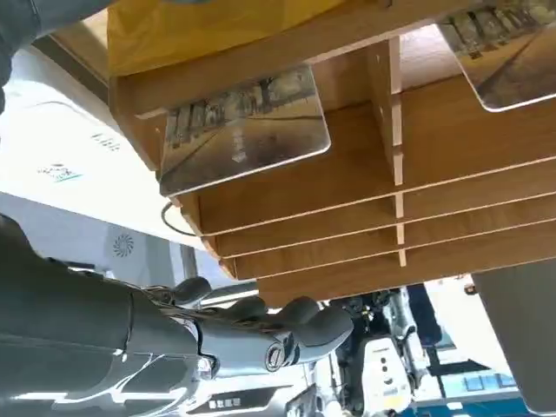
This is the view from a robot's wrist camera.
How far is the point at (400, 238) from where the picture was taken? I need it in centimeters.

About 22 cm.

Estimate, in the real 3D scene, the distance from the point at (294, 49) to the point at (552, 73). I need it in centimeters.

It's about 8 cm.

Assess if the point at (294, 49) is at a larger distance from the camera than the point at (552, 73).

yes

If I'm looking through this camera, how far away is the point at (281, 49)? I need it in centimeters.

I'd estimate 13 cm.

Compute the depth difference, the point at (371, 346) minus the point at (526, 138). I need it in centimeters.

By about 180 cm.

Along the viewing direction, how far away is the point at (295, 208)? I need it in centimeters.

It's 19 cm away.

